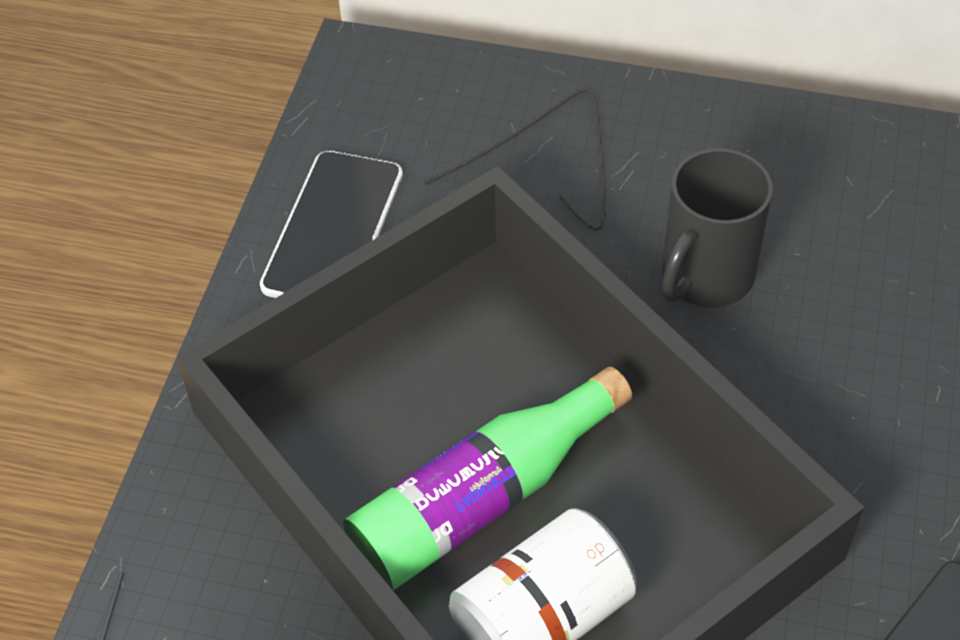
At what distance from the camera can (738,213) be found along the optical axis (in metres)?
1.238

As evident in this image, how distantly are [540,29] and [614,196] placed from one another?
10.32 inches

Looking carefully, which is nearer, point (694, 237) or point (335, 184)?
point (694, 237)

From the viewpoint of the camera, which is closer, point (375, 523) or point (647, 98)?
point (375, 523)

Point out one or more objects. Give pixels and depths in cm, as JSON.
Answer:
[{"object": "mug", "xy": [712, 245], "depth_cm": 117.0}, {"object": "bottle", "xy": [477, 480], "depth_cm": 107.0}]

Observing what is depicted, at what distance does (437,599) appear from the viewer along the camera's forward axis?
42.47 inches

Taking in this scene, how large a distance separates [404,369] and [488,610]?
26.2 cm

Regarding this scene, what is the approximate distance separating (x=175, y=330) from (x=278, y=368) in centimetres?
97.5

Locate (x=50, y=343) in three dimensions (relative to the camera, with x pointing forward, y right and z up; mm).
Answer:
(2119, -595, -33)

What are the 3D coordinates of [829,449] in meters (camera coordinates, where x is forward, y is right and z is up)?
(1.149, 0.262, -0.097)

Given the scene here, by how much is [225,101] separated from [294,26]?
0.194 m

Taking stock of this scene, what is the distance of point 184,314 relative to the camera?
214.4 cm

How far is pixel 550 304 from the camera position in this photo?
1.232 m

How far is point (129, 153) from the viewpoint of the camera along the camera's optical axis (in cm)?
233.0

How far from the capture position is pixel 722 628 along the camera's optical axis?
100.4 cm

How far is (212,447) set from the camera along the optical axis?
116.2cm

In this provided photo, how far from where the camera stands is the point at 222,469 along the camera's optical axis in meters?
1.150

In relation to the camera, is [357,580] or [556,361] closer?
[357,580]
